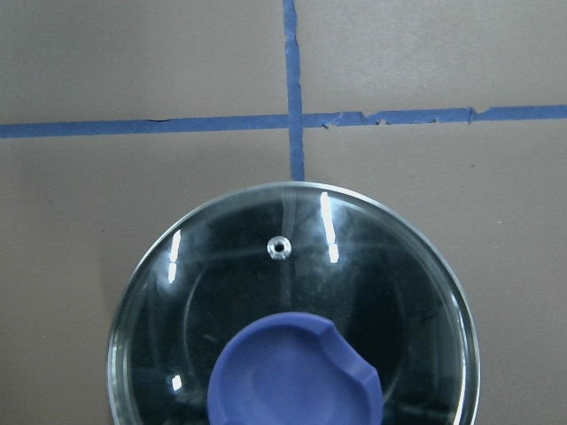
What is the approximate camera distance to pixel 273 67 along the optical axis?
295 mm

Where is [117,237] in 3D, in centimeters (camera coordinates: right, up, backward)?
(-11.7, -1.6, -28.9)

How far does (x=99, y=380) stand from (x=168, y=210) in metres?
0.126

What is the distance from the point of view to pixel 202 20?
0.973ft

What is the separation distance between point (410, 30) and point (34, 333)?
0.341m

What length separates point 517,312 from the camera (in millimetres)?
288

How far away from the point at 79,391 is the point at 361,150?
259mm

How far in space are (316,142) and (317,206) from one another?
0.068 meters

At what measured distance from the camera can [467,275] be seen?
0.947 ft

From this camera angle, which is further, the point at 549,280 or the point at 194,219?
the point at 549,280

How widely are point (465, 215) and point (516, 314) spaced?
7.8 centimetres

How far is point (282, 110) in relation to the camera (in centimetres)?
29.4

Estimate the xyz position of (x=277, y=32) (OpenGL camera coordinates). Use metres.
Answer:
(-0.004, 0.131, -0.296)

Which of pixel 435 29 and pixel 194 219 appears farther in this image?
pixel 435 29

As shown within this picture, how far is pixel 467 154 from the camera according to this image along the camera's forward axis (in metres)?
0.292

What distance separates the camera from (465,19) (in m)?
0.297

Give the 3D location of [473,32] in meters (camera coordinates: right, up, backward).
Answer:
(0.137, 0.132, -0.296)

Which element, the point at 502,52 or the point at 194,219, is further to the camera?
the point at 502,52

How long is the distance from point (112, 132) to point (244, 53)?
0.360ft

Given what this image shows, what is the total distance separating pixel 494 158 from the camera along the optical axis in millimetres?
292

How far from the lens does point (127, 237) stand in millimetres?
289
